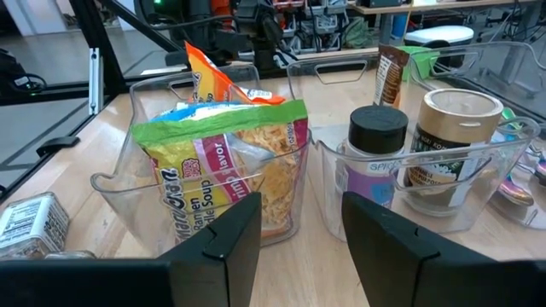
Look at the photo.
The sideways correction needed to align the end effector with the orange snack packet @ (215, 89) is 7.6 cm to the left.
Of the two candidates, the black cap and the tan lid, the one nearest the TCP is the black cap.
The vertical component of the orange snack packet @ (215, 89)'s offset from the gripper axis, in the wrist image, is 1.7 cm up.
